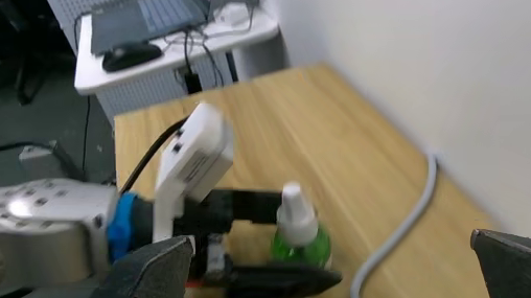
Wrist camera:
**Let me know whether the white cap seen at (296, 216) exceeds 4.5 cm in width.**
no

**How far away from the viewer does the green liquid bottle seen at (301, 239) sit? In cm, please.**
approximately 29 cm

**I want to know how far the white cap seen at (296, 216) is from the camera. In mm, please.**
approximately 282 mm

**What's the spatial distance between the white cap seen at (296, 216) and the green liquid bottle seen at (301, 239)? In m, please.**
approximately 0.02 m

